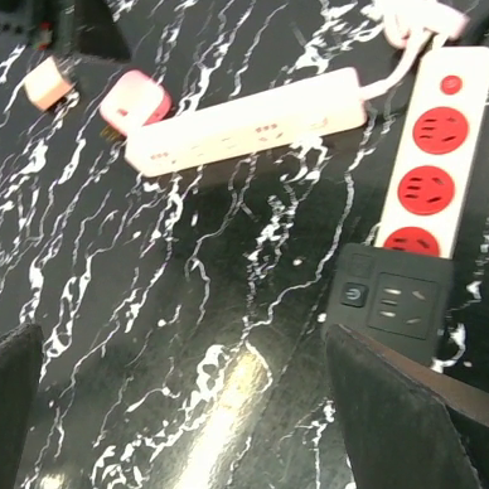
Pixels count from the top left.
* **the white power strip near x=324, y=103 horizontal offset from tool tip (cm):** right by 10.6
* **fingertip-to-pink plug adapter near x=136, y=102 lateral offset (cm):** left by 4.7
